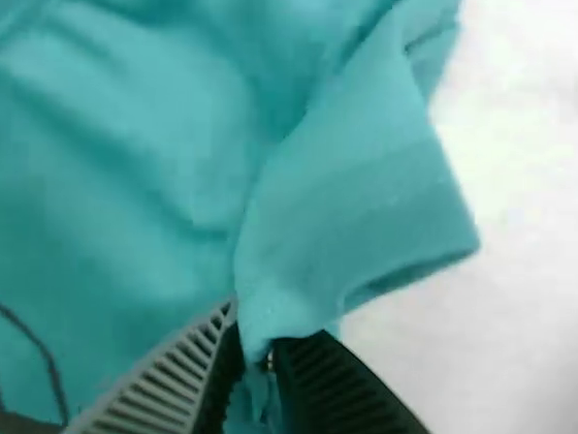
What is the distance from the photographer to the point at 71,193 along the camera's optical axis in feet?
0.401

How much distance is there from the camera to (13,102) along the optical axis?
0.115 meters

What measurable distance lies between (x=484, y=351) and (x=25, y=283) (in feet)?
0.473

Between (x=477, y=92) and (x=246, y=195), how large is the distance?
6.5cm

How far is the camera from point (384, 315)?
15.0 centimetres

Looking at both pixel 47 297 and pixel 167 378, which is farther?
pixel 47 297

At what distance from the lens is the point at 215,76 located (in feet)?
0.381

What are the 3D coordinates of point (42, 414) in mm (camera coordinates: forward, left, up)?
(142, 76, -61)

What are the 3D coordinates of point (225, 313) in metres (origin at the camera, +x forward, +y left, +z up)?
(0.120, 0.017, -0.025)

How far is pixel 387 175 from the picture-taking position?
0.366ft

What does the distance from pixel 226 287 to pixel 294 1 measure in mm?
76

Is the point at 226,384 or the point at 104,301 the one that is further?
the point at 104,301

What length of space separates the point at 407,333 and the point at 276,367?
0.195 ft

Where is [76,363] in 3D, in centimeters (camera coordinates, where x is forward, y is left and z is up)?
(13.7, 6.3, -4.3)

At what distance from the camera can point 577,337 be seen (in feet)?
0.510

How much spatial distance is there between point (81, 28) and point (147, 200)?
0.044 m

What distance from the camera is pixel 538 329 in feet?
0.503

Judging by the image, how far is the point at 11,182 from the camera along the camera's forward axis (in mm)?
121

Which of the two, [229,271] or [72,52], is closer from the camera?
[72,52]

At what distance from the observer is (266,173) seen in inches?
4.74
